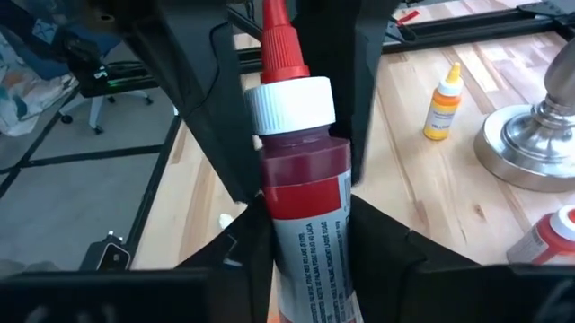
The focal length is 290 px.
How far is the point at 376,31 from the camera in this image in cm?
9.8

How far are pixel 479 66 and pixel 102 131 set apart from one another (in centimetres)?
225.2

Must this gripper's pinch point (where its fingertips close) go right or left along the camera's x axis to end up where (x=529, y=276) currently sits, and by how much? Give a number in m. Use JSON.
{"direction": "right", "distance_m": 0.020}

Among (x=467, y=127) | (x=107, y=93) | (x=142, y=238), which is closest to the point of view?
(x=142, y=238)

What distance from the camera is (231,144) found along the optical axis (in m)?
0.08

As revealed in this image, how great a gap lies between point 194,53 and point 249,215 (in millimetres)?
46

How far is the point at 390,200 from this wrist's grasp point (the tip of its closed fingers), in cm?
30.5

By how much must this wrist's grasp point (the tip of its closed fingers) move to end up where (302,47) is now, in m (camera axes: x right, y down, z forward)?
(-0.004, -0.065, 0.010)

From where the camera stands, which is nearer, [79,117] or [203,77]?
[203,77]

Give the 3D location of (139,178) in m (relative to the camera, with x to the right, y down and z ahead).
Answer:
(-0.847, 0.103, 1.690)

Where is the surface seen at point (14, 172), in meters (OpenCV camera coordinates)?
(-1.795, 0.082, 1.919)

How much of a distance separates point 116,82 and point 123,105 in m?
1.78

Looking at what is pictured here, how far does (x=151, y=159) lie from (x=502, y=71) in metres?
1.76

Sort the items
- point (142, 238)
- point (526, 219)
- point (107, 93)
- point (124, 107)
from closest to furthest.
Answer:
point (526, 219)
point (142, 238)
point (107, 93)
point (124, 107)

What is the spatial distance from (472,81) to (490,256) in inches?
12.61

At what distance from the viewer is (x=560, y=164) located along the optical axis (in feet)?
1.11

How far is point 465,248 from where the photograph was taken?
330 mm

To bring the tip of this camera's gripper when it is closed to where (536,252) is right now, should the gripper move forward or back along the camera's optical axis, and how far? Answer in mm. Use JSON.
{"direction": "forward", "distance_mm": 161}

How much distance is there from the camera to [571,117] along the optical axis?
12.62 inches

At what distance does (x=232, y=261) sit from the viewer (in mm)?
61

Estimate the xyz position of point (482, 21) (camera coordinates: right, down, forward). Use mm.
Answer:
(397, -281, 587)

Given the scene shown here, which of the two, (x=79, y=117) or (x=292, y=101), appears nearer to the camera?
(x=292, y=101)

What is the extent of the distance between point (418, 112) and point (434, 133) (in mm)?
66

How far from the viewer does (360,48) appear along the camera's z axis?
96mm

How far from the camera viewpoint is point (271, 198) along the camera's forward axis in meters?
0.09

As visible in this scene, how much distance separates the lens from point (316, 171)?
3.18 inches
